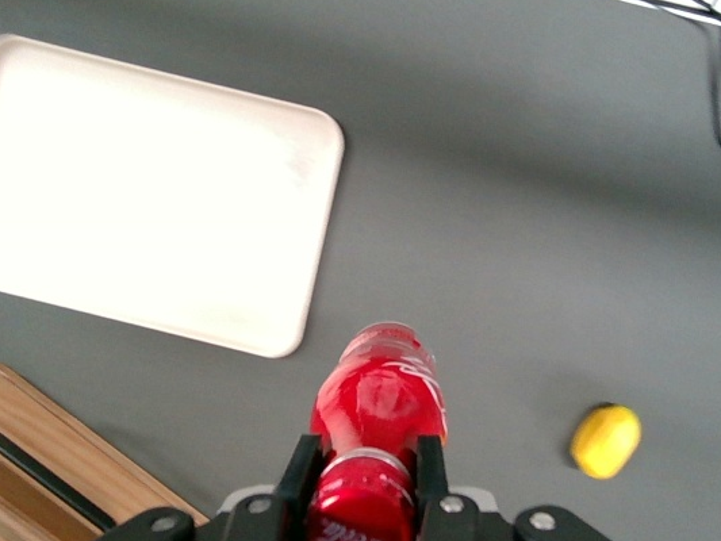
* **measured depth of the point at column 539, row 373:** 0.561 m
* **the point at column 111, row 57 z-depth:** 0.561 m
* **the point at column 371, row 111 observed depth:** 0.545 m
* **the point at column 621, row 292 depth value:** 0.543 m
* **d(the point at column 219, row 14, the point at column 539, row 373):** 0.507 m
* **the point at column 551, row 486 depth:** 0.574 m
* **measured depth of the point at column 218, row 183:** 0.566 m
